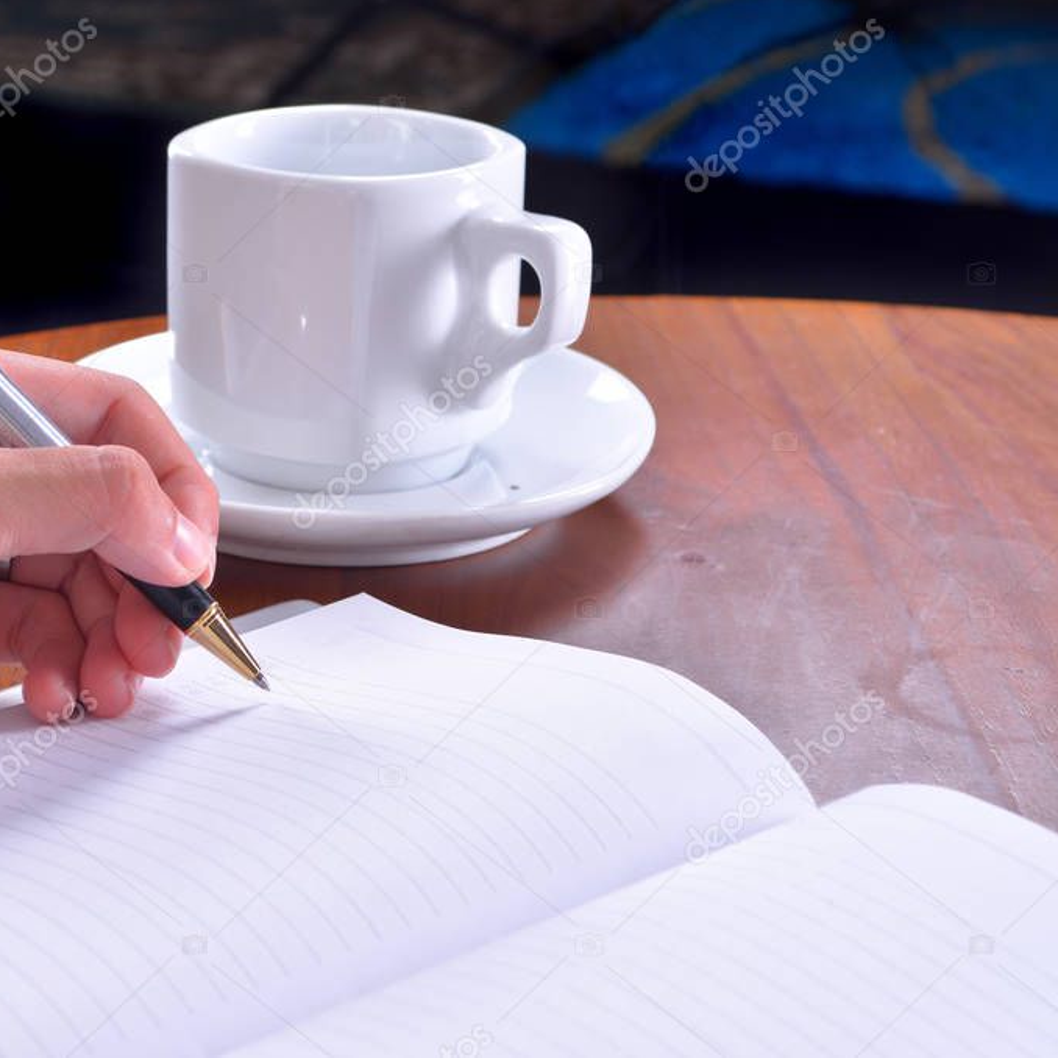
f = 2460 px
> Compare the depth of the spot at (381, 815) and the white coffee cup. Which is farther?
white coffee cup
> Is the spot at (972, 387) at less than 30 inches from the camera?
yes
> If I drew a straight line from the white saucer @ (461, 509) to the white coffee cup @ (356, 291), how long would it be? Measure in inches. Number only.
1.9
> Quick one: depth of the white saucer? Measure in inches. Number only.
19.0
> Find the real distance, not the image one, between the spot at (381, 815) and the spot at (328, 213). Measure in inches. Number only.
5.7
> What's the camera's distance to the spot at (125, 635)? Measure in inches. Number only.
17.1
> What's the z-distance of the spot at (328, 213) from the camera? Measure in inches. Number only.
19.0
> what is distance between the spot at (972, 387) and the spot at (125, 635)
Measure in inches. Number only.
9.6
